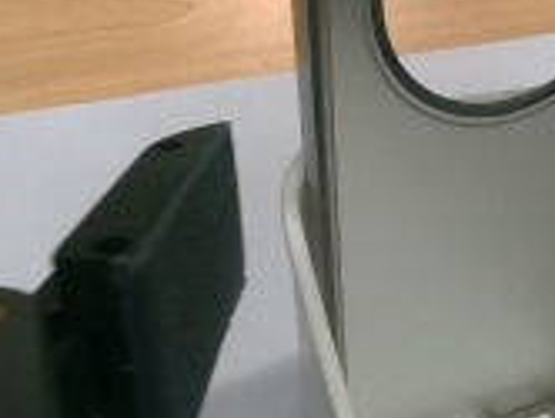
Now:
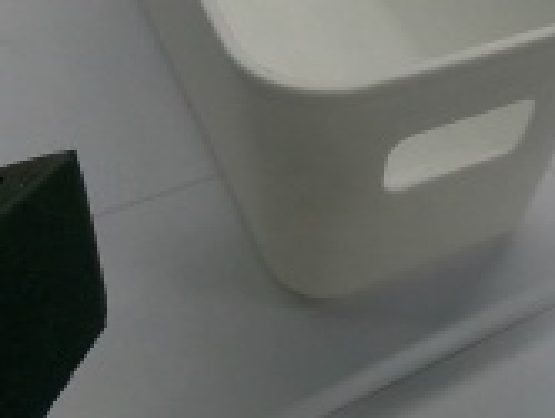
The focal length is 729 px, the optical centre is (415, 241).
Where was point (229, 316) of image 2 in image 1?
out of view
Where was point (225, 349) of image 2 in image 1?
out of view
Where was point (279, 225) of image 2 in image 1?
out of view
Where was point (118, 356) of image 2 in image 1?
out of view
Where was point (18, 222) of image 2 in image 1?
on the gripper
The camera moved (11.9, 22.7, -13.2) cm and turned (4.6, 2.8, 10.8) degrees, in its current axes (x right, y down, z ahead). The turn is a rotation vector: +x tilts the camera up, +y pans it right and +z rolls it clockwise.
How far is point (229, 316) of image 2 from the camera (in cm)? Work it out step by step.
In image 1: out of view, so can't triangulate
Estimated depth ≈ 21.4 cm
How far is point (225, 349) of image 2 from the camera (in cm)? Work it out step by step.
In image 1: out of view, so can't triangulate
Estimated depth ≈ 20.8 cm
